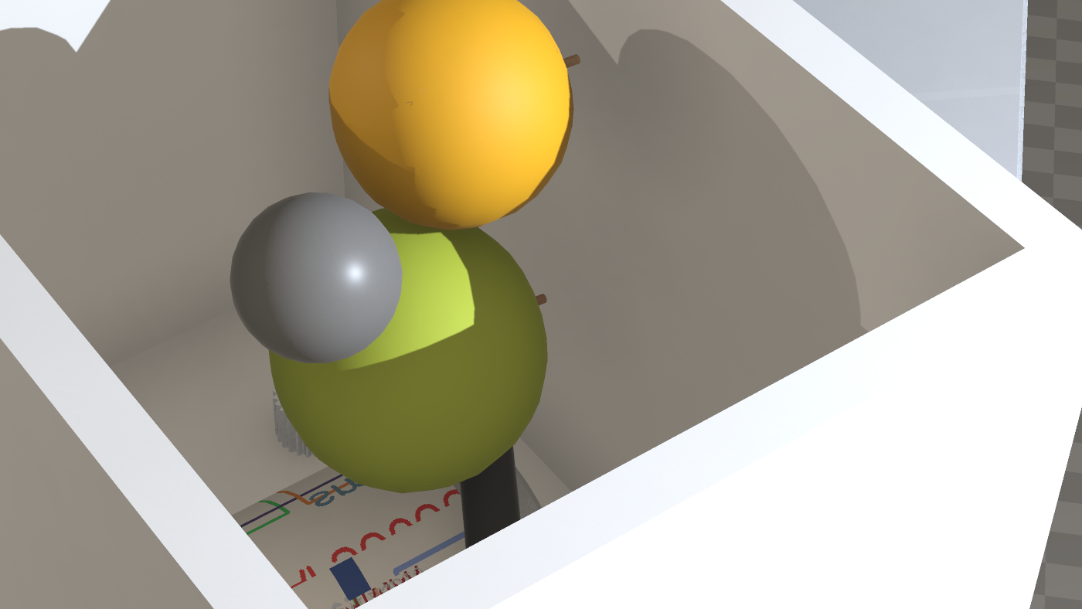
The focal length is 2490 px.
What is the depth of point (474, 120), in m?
0.57
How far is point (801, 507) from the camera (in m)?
0.50
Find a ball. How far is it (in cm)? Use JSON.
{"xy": [315, 277], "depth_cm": 55.9}
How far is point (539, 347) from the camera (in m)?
0.61
